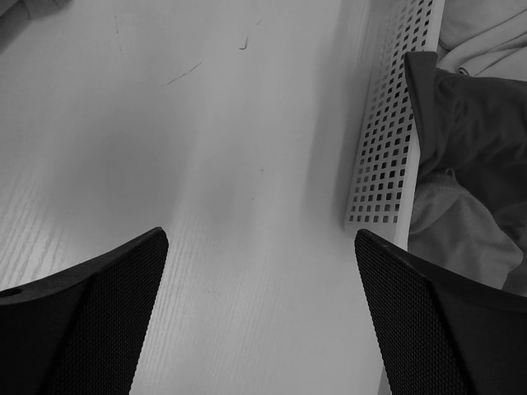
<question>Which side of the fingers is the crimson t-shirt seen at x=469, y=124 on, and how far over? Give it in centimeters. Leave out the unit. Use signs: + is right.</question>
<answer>17.8</answer>
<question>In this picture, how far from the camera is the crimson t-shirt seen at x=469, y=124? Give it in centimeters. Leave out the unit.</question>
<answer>27.3</answer>
